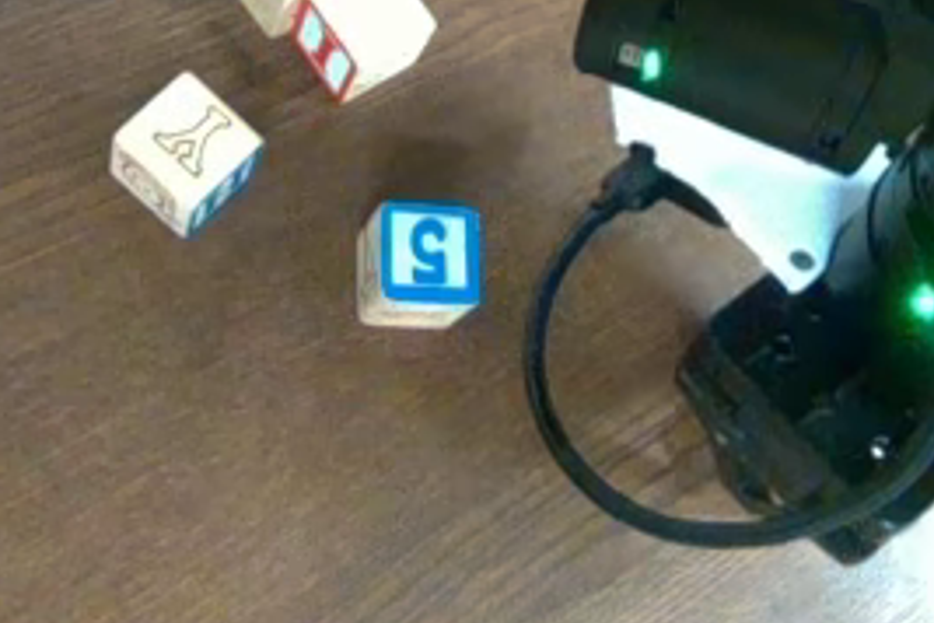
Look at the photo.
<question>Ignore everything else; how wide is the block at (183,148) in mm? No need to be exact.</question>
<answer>Roughly 37 millimeters.</answer>
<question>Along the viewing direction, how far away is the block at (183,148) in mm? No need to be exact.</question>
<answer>Roughly 318 millimeters.</answer>
